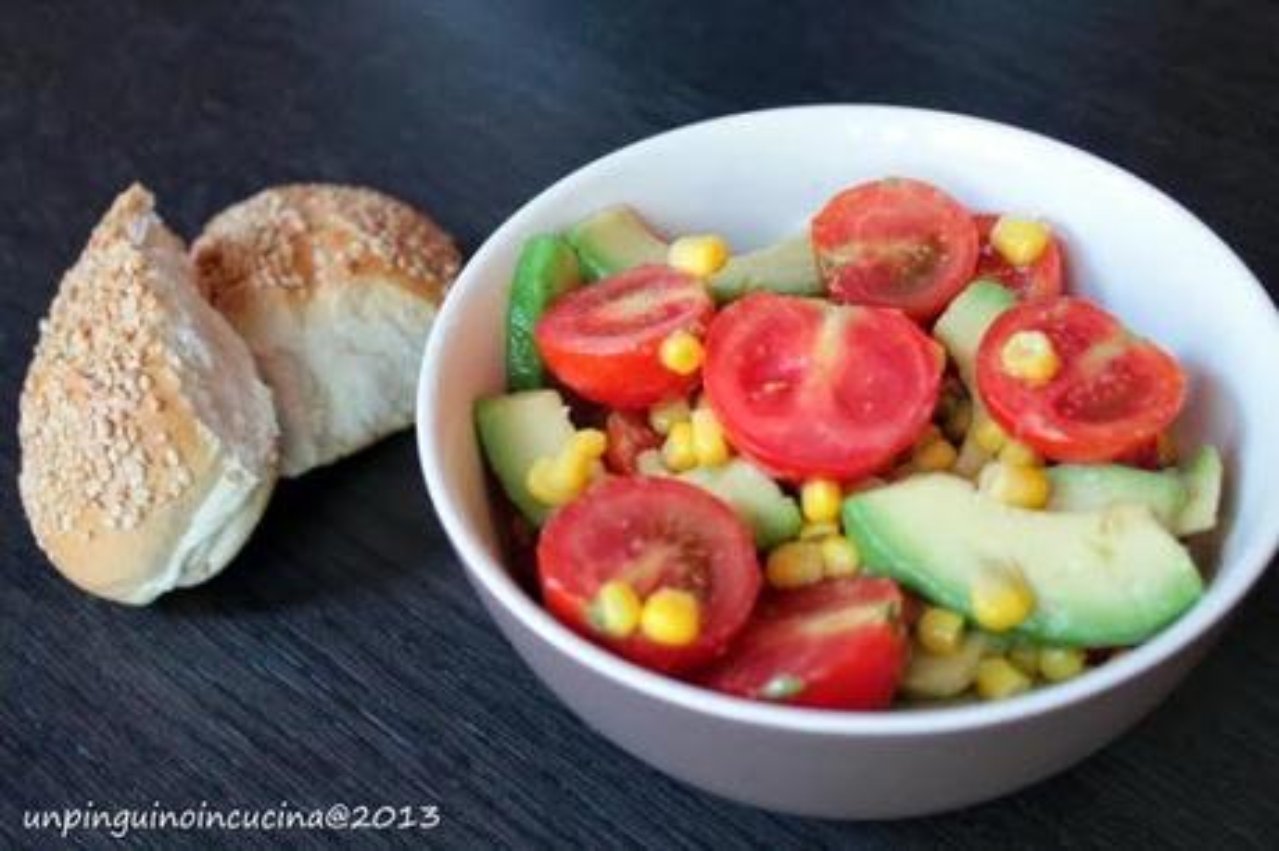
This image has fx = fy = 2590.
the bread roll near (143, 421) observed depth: 18.4 inches
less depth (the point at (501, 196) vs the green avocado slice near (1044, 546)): The green avocado slice near (1044, 546)
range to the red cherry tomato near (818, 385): 16.8 inches
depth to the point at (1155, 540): 15.9 inches
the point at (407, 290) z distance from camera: 19.9 inches
